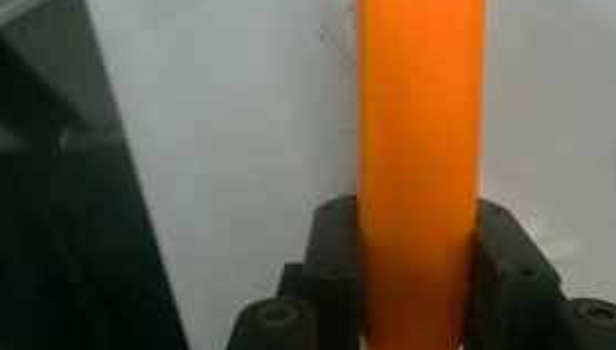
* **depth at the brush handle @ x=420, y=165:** 8 centimetres
